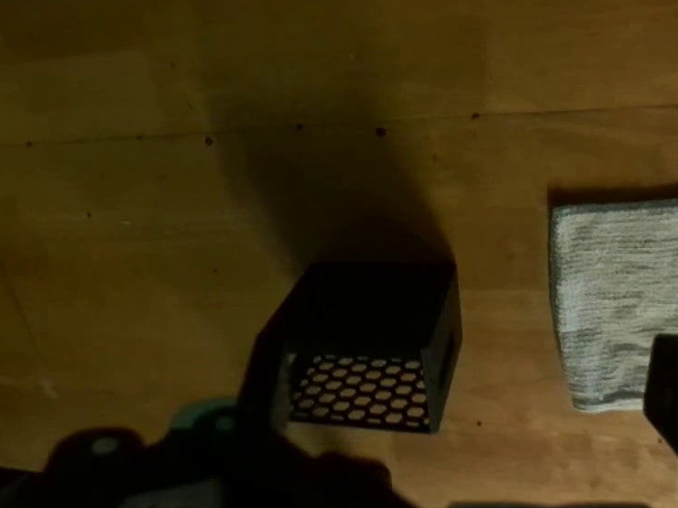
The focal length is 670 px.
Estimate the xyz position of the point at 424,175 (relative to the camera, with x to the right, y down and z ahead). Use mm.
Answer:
(71, -65, 556)

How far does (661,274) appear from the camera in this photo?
1.713 feet

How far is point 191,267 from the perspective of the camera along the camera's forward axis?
67.7 centimetres

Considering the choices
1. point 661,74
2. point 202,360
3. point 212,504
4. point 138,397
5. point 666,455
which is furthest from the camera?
point 138,397

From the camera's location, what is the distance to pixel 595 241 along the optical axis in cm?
52.8

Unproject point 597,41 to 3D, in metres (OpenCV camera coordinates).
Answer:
(0.181, -0.149, 0.471)

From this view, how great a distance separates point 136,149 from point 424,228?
0.280 metres

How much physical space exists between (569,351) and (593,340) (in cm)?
2.2

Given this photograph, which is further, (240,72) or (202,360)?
(202,360)

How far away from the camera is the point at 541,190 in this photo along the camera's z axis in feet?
1.744

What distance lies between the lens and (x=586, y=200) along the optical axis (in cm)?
52.5

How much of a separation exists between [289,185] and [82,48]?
0.221 meters

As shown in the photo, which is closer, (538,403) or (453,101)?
(453,101)

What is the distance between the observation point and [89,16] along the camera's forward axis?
0.586 m

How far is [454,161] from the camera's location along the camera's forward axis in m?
0.542

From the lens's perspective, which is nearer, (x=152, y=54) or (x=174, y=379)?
(x=152, y=54)

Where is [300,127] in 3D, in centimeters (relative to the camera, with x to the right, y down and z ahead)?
(-3.3, -10.7, 57.1)

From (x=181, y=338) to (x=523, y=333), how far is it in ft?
1.185

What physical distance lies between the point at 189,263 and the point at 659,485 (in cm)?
50.0

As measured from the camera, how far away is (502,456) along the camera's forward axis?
67.0 centimetres

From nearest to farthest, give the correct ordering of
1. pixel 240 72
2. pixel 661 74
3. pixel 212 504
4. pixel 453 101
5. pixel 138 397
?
pixel 212 504 < pixel 661 74 < pixel 453 101 < pixel 240 72 < pixel 138 397

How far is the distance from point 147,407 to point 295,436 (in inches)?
7.48

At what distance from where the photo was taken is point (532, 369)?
2.011 ft
